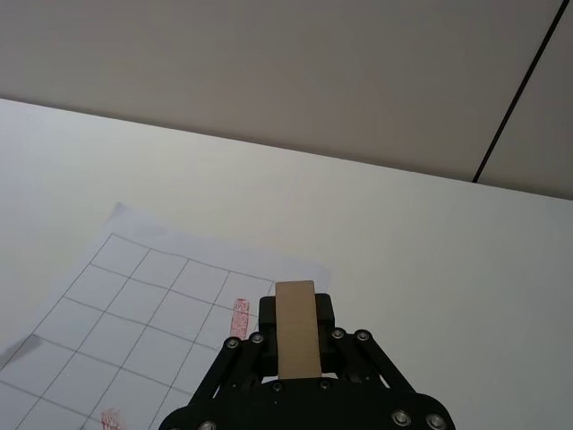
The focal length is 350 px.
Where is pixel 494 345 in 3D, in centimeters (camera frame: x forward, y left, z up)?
(26.3, -15.7, -9.8)

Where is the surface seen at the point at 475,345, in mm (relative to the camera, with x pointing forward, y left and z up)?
(263, -143, -98)

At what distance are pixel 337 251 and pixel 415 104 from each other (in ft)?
0.515

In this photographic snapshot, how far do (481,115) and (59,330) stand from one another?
402 mm

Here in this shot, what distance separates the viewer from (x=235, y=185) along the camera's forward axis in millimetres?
366

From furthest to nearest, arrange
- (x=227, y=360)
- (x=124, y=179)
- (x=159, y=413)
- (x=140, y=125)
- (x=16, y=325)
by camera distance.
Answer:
(x=140, y=125) → (x=124, y=179) → (x=16, y=325) → (x=159, y=413) → (x=227, y=360)

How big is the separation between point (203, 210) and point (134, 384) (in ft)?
0.532

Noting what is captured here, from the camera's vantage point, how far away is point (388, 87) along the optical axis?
1.070ft

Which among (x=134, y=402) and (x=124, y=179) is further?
(x=124, y=179)

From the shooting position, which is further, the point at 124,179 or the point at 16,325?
the point at 124,179

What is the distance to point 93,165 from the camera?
0.388m

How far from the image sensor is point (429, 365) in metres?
0.255

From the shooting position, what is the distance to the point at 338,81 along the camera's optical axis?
337 millimetres

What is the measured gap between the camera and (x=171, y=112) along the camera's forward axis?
16.64 inches

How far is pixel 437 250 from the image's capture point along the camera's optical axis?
31.4cm

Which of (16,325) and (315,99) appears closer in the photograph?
(16,325)

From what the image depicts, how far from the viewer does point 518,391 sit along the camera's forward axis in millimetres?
243

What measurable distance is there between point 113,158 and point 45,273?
0.147 m

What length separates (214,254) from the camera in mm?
315

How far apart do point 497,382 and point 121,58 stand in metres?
0.465

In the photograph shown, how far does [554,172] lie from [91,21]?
0.492 m

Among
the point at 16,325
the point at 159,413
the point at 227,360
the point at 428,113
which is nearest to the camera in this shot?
the point at 227,360

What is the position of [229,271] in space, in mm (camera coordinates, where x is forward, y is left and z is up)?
(304, 48, -49)
